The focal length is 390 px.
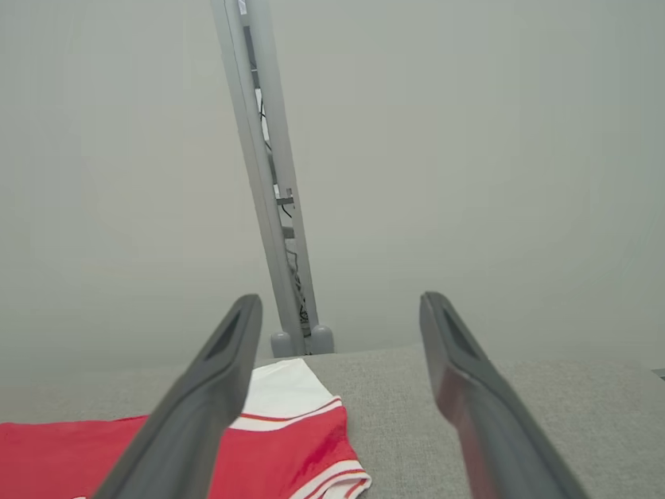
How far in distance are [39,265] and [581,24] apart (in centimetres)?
96.0

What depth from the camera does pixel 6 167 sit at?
627 mm

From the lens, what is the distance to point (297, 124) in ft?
2.030

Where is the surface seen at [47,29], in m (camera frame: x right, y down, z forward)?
(-0.422, -0.326, 0.559)

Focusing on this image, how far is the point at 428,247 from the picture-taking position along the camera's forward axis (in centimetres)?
68.7

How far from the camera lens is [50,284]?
2.295 feet

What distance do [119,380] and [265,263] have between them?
1.012 ft

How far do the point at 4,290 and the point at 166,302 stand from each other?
294 millimetres

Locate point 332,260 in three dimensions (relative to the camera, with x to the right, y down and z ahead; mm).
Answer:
(1, 20, 702)

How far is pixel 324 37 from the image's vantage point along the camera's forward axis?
0.572 m

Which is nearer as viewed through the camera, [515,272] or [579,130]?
[579,130]

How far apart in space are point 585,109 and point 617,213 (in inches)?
7.51

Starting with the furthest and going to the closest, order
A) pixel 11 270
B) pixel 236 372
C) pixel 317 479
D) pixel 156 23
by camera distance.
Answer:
pixel 11 270 → pixel 156 23 → pixel 317 479 → pixel 236 372

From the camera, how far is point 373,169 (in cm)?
64.0

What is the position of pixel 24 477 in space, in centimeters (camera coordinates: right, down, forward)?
(-23.5, 17.4, 29.6)

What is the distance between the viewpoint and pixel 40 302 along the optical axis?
2.330 feet

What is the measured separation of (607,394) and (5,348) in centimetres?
95.1

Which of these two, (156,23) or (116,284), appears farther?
(116,284)

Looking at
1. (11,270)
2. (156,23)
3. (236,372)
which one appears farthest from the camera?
(11,270)

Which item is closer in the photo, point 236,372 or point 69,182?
point 236,372

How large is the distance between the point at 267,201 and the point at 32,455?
0.443m

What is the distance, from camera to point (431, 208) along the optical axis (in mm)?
662

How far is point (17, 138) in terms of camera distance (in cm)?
61.2
